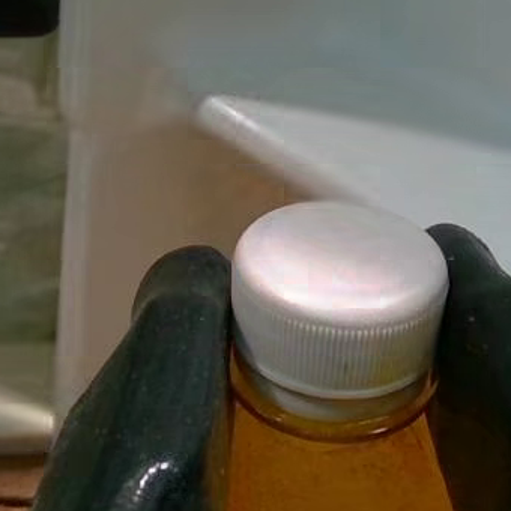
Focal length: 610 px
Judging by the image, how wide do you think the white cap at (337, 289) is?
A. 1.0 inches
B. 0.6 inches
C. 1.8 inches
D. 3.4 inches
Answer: A.
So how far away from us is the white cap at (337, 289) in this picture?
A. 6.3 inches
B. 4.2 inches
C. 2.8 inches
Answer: C.
